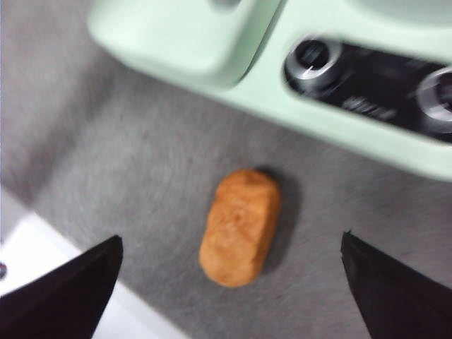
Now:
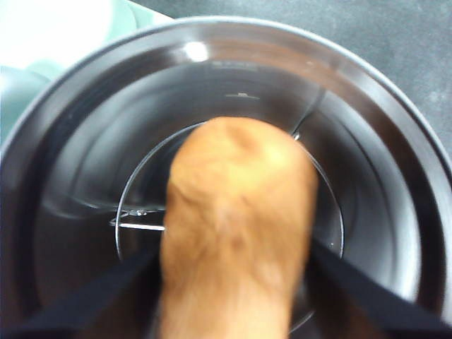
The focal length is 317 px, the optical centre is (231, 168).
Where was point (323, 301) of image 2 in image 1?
on the gripper
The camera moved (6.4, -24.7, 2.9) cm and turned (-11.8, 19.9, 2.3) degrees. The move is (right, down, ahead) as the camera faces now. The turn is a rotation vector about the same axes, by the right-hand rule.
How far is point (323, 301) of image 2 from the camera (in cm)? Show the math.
Match in image 1: it moves with the camera, so can't triangulate
Depth by eye: about 9.6 cm
